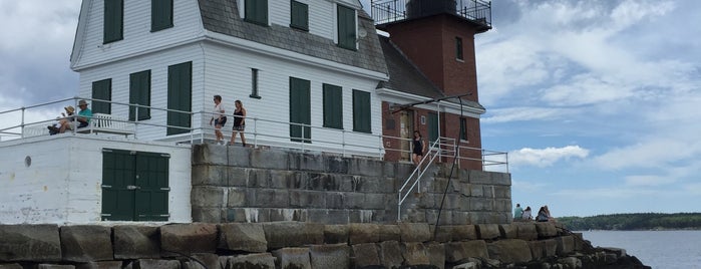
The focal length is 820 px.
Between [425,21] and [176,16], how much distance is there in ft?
42.6

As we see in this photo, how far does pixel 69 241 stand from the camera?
582 inches

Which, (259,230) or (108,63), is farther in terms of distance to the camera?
(108,63)

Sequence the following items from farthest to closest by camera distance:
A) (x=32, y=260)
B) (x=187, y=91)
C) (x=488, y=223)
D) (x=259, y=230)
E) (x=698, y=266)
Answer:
(x=698, y=266) > (x=488, y=223) > (x=187, y=91) > (x=259, y=230) > (x=32, y=260)

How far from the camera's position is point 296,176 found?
68.1 feet

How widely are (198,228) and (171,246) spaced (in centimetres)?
74

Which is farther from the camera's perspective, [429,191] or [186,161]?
[429,191]

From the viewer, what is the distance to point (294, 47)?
2409 centimetres

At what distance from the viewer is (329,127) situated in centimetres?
2511

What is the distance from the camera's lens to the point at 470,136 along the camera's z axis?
32.2 m

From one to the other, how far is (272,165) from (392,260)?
403 centimetres

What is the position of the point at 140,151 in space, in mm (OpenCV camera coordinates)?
(-4619, 365, 18031)

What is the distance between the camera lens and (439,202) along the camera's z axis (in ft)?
80.9

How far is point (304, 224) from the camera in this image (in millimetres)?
19016

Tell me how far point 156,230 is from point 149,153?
2.58 metres

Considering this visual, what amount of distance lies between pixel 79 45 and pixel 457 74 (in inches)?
586

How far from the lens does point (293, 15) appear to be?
24609 mm

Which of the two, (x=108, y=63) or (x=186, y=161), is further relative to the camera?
(x=108, y=63)

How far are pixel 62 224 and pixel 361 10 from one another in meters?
14.6

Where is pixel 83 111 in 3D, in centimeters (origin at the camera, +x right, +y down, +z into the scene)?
(-611, -52, 1875)

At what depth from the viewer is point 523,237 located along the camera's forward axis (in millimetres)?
27703

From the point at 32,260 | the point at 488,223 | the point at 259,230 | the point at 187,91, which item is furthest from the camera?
the point at 488,223

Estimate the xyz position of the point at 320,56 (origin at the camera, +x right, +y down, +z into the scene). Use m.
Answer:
(-0.91, -2.36, 24.88)
